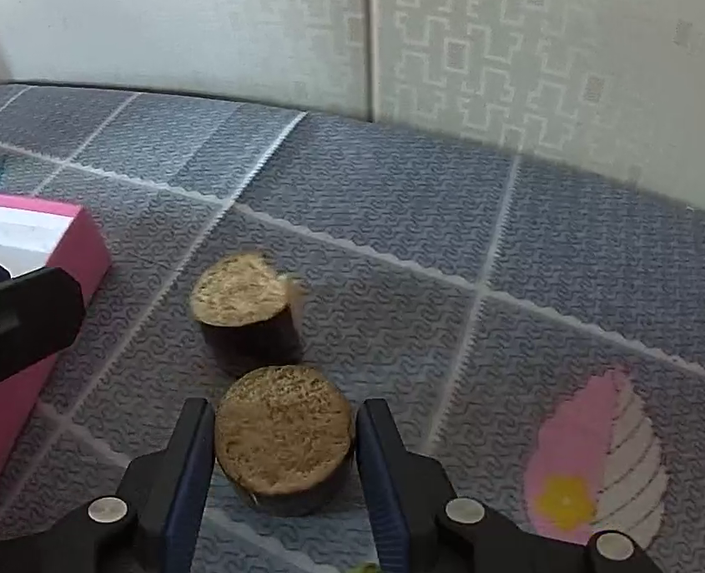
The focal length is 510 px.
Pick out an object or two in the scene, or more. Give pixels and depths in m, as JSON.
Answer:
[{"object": "grey patterned cloth", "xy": [505, 227], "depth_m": 0.192}]

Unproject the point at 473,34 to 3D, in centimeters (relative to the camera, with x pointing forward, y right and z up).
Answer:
(19.3, 5.3, 10.4)

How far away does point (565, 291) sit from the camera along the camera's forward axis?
0.568 feet

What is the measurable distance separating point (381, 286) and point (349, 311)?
0.049 ft

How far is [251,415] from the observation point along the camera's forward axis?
109 millimetres

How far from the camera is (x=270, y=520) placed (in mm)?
127

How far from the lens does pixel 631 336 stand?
161 mm

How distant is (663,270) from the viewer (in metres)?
0.179

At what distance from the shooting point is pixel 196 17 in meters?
0.228

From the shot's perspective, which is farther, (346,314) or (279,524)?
(346,314)

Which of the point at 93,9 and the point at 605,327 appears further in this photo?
the point at 93,9

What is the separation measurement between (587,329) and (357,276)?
0.083 metres

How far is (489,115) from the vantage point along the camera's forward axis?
0.221 meters

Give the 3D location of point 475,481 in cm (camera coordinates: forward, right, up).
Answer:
(13.4, 3.6, -5.4)

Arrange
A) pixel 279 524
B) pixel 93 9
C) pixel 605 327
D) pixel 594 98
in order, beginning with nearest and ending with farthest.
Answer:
pixel 279 524 → pixel 605 327 → pixel 594 98 → pixel 93 9

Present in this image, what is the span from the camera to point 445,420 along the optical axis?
0.146 meters

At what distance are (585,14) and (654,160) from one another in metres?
0.074

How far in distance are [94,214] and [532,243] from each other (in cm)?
18.1
